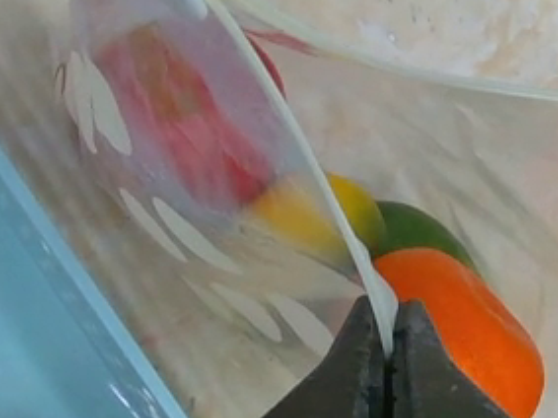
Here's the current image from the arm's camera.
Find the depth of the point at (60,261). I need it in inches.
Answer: 10.6 in
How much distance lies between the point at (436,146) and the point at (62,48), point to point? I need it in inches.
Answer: 7.5 in
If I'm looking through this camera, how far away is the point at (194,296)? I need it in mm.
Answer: 364 mm
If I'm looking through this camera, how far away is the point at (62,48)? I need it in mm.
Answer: 357 mm
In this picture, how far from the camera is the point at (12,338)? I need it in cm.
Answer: 34.0 cm
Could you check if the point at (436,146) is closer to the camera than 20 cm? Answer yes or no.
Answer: no
